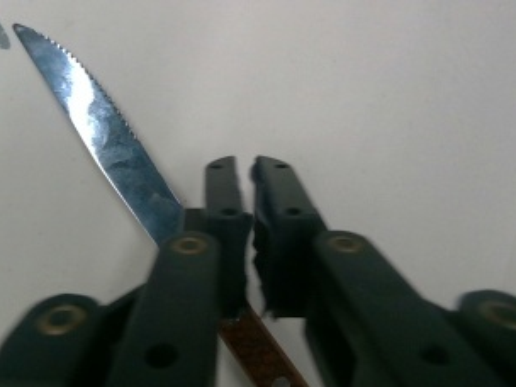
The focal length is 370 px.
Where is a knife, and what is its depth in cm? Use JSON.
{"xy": [116, 150], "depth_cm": 11.7}
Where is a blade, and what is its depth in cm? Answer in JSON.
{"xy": [104, 131], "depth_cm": 11.8}
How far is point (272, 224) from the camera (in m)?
0.081
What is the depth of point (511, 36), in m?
0.134
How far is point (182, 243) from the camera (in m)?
0.076
